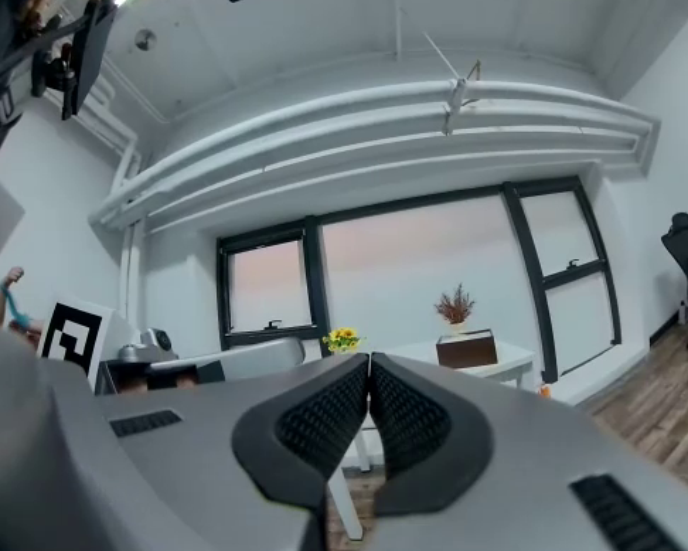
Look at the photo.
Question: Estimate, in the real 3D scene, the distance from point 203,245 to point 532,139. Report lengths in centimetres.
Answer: roughly 294.9 centimetres

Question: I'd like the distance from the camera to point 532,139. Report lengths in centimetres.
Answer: roughly 112.2 centimetres

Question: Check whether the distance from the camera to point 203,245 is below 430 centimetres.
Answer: yes

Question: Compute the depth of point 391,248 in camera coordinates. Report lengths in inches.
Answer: roughly 64.6 inches

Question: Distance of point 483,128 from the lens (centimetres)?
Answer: roughly 110.8 centimetres

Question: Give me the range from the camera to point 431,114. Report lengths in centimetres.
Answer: roughly 97.7 centimetres

